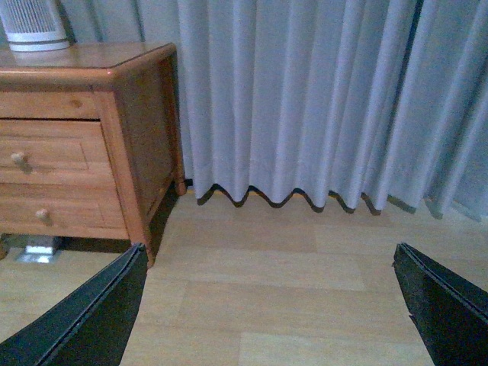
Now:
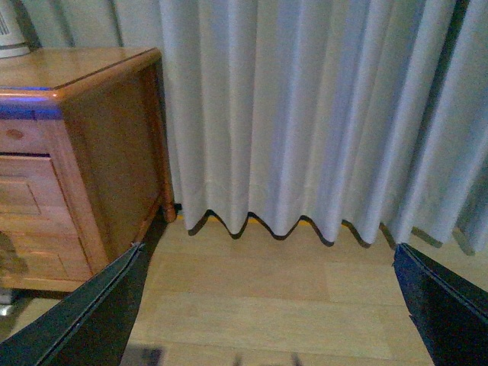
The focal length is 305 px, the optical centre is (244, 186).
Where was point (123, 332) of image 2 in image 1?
on the gripper
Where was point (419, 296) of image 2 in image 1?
on the gripper
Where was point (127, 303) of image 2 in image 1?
on the gripper
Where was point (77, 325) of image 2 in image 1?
on the gripper
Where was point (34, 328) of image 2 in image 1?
on the gripper
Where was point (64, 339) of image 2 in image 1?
on the gripper
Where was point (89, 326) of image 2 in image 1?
on the gripper
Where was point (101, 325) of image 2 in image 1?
on the gripper
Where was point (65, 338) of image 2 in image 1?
on the gripper
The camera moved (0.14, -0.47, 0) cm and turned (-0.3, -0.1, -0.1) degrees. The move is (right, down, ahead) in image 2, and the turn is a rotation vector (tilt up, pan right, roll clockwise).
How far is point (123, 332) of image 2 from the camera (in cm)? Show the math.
Match in image 1: it moves with the camera, so can't triangulate
Depth: about 8.6 cm
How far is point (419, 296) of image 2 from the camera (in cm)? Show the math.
Match in image 1: it moves with the camera, so can't triangulate
Depth: about 8.7 cm
